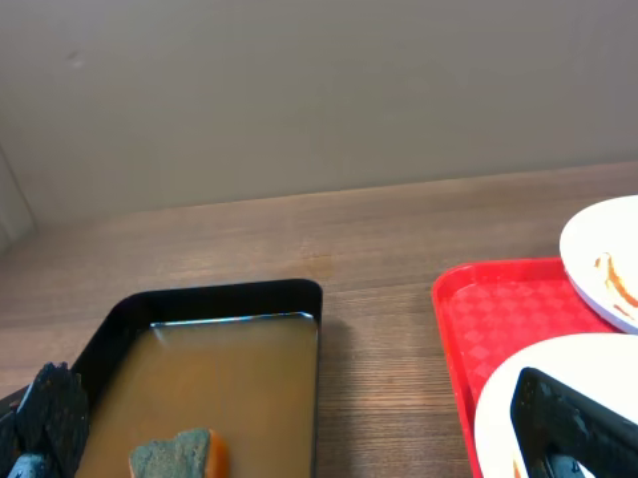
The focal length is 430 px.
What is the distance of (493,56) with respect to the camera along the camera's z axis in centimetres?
52.4

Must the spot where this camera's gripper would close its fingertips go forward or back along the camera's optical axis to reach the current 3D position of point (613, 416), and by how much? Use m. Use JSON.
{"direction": "back", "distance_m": 0.023}

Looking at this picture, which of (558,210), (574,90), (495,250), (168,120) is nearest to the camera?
(495,250)

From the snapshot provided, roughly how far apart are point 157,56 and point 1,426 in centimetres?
57.3

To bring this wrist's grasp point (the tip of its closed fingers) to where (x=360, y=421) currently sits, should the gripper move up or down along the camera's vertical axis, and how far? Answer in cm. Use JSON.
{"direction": "down", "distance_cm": 8.7}

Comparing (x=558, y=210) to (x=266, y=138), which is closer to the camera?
(x=558, y=210)

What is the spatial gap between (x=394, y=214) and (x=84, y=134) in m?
0.456

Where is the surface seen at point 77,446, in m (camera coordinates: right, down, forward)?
(-0.052, 0.045, 0.090)

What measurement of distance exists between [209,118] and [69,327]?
0.319 m

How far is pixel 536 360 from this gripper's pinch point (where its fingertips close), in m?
0.243

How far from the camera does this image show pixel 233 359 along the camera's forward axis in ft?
1.129

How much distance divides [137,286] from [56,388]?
16.53 inches

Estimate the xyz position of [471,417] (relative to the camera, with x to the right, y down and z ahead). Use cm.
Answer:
(9.7, 11.4, 27.8)

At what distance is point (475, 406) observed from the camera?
284 millimetres

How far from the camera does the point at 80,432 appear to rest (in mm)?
91

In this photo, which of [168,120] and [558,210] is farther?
[168,120]

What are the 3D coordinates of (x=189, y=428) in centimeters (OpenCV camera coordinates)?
(-9.0, 13.1, 29.2)

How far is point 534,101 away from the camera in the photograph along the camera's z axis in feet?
1.798

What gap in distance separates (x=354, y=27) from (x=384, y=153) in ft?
0.541

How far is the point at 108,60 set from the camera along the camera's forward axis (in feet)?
1.821

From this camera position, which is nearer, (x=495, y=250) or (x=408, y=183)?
(x=495, y=250)

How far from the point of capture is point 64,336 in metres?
0.412

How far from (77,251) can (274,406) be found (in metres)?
0.416

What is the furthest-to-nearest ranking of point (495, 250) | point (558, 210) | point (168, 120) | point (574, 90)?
point (168, 120) > point (574, 90) > point (558, 210) > point (495, 250)

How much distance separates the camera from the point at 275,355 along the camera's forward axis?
0.342m

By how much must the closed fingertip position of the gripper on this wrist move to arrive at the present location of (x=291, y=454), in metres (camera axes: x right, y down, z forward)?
(-0.012, 0.100, 0.171)

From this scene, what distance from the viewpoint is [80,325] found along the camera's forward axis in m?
0.423
